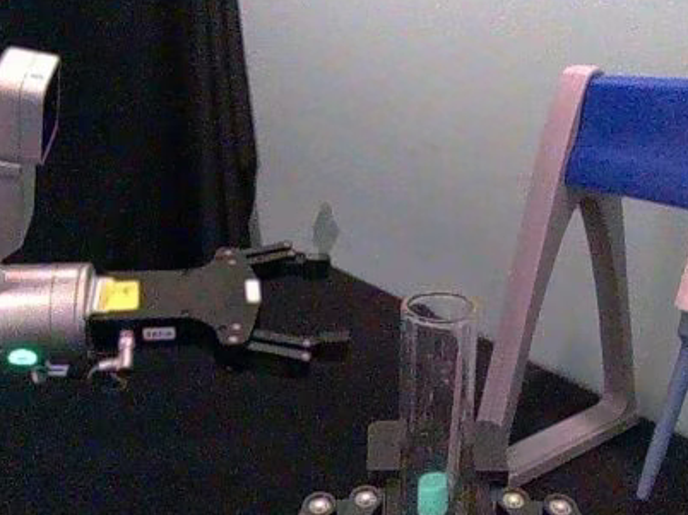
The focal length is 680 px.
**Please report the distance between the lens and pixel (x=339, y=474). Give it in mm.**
I'd estimate 457 mm.

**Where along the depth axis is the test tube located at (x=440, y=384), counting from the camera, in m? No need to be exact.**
I'd estimate 0.14 m.

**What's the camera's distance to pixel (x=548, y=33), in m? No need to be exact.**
Depth: 0.53 m.

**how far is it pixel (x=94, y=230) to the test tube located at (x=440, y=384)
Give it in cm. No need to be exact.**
Somewhere around 90 cm.

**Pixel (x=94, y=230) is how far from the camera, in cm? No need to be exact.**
Somewhere near 96 cm.

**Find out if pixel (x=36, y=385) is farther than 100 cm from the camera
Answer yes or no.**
no

